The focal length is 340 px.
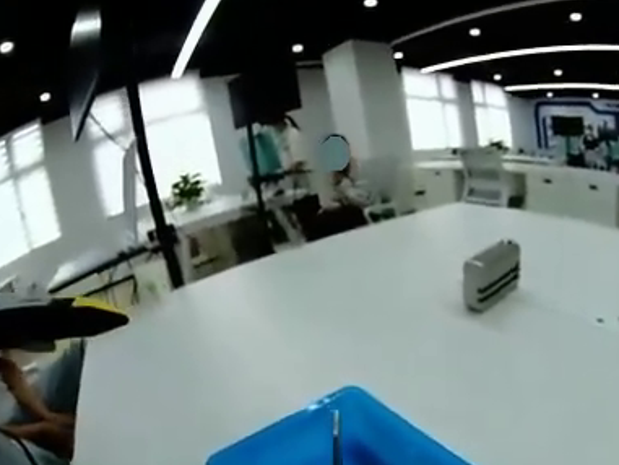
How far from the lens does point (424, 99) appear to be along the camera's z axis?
208.46 inches

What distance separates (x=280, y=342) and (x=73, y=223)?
4273 millimetres

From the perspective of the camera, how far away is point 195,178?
10.667 ft

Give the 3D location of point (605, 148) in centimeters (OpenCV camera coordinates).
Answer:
(427.5, -156.5, 362.1)

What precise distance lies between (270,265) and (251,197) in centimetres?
173.8

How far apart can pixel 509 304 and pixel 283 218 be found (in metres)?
2.114

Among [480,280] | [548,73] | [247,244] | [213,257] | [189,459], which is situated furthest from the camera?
[548,73]

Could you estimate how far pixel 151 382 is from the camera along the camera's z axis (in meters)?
0.362

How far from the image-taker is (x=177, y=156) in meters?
4.154

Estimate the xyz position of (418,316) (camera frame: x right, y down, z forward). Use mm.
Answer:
(140, 105, 414)

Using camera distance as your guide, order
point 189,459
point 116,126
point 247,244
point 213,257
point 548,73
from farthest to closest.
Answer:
point 548,73 > point 116,126 > point 213,257 > point 247,244 > point 189,459

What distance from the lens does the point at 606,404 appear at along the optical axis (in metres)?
0.187

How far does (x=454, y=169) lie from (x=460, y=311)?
2870 millimetres

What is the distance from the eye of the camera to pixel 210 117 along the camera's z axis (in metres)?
4.302

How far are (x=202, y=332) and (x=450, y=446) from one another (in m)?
0.385

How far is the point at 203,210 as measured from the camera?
102.72 inches

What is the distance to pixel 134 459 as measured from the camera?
237 millimetres

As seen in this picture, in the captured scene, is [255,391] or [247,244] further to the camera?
[247,244]

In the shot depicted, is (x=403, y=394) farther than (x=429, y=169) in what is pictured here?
No

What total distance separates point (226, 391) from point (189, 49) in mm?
3769

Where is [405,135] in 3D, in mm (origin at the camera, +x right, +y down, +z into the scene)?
(1208, -1301, 4254)

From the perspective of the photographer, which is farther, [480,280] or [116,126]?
[116,126]

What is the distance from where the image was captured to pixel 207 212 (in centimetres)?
238.7
